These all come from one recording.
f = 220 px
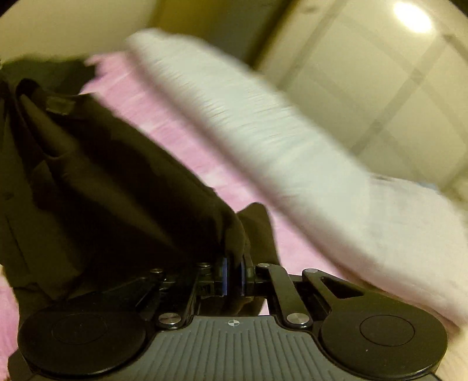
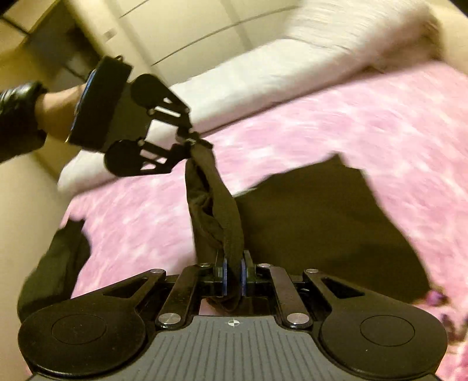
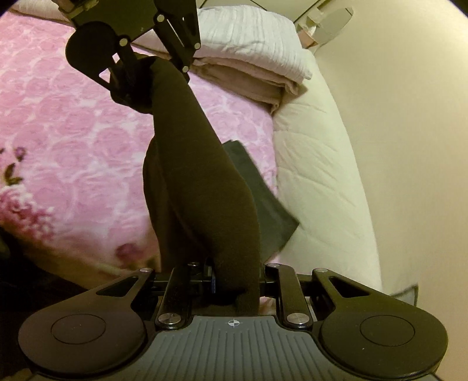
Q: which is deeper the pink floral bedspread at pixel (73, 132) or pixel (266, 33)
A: pixel (266, 33)
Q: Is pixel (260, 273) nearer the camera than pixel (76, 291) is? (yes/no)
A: yes
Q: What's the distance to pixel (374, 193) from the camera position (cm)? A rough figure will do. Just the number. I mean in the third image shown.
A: 64
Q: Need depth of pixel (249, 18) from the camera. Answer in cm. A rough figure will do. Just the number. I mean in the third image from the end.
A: 126
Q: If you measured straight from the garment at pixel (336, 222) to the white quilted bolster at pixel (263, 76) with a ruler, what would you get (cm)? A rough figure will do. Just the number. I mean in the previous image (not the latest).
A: 49
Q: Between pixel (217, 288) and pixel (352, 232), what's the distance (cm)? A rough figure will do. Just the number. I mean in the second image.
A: 27
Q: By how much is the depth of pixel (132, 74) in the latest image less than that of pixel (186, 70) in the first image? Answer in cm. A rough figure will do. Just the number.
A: 50
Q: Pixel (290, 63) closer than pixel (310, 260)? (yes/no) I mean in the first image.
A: no
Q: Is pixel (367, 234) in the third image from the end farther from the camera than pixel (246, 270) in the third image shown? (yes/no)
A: yes
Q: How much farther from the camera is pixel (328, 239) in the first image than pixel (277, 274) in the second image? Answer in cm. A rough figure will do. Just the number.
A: 42
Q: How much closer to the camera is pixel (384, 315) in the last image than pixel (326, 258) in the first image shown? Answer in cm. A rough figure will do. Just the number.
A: 46
